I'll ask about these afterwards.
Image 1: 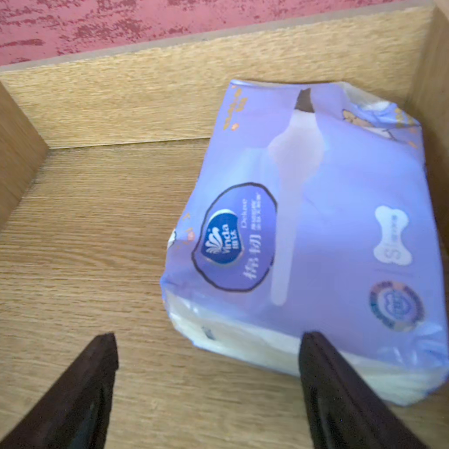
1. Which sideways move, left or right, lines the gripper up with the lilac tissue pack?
right
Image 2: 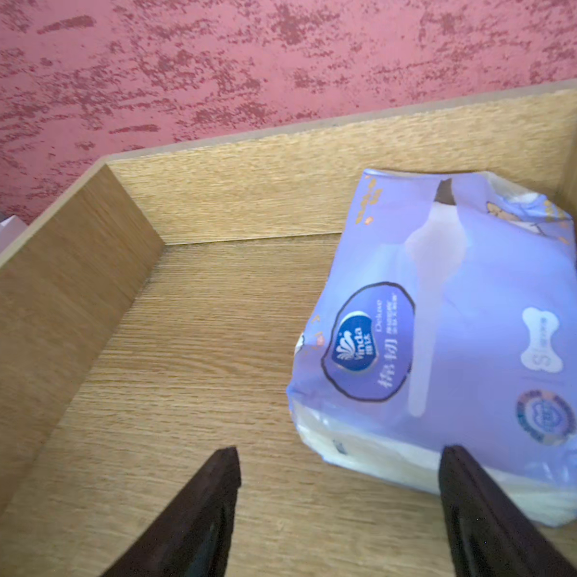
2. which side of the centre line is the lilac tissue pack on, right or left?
right
